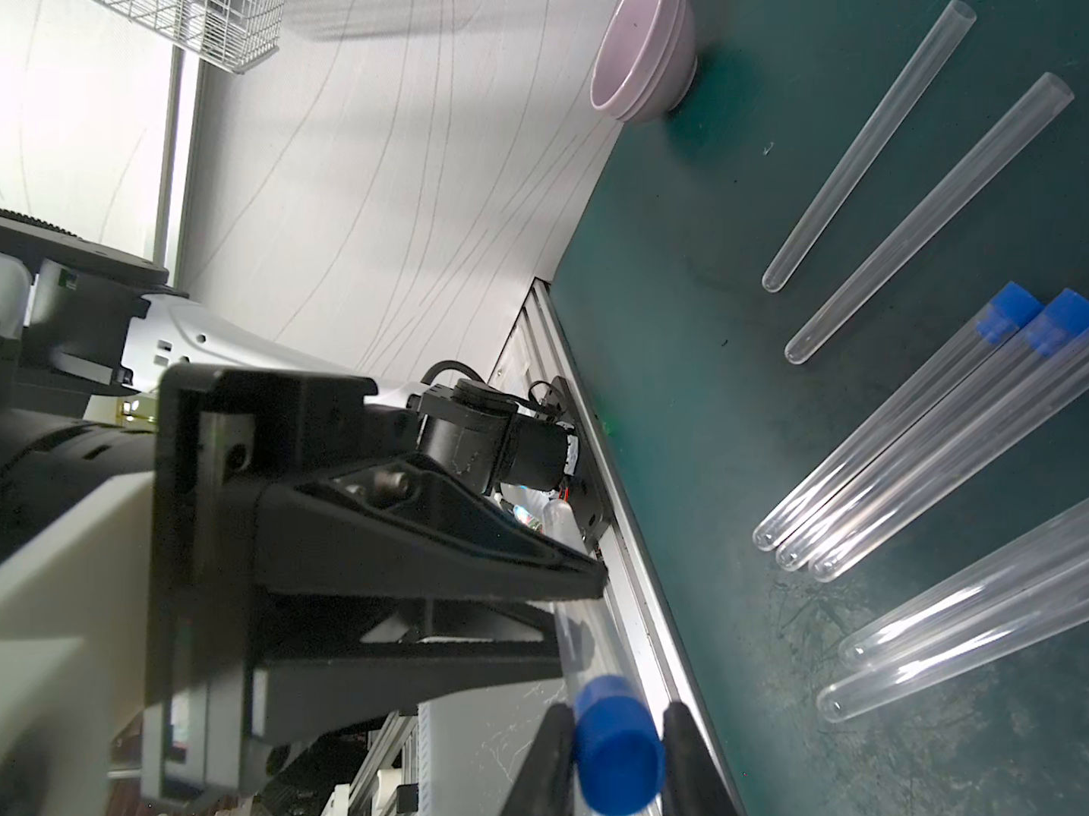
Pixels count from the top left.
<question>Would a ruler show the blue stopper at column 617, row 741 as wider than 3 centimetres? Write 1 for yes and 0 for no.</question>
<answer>0</answer>
